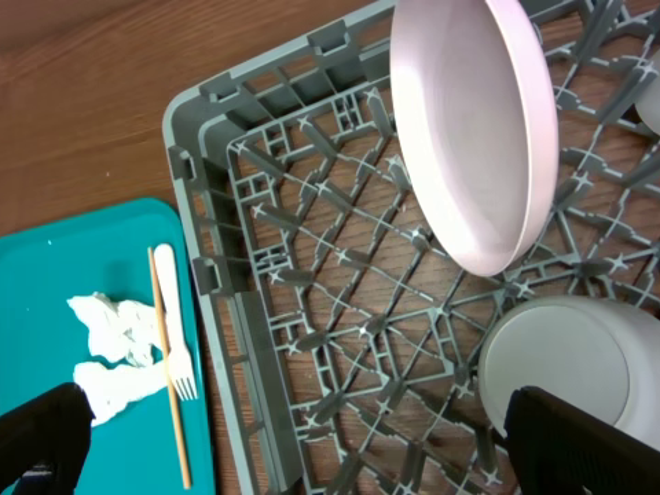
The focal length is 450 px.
<question>Depth reading at the surface at <39, 301>? Use mm. Tell me briefly.</question>
<answer>Depth: 496 mm.</answer>
<question>Could you figure out which of the surface at <448, 121> and the surface at <410, 272> is farther away? Tell me briefly.</question>
<answer>The surface at <410, 272> is more distant.</answer>
<question>In terms of distance to the camera, which is greater: the surface at <539, 268> or the surface at <25, 294>? Tell me briefly.</question>
<answer>The surface at <25, 294> is the more distant one.</answer>
<question>Need depth of the surface at <469, 323> from the camera. Use mm. Tell me briefly.</question>
<answer>That's 363 mm.</answer>
<question>Could you estimate how far the surface at <180, 182> is from the camera? Use mm. Tell me briefly.</question>
<answer>Looks like 345 mm.</answer>
<question>Length of the straight line joining the surface at <448, 121> and the surface at <469, 323>? Use mm. Tell me briefly.</question>
<answer>Roughly 158 mm in a straight line.</answer>
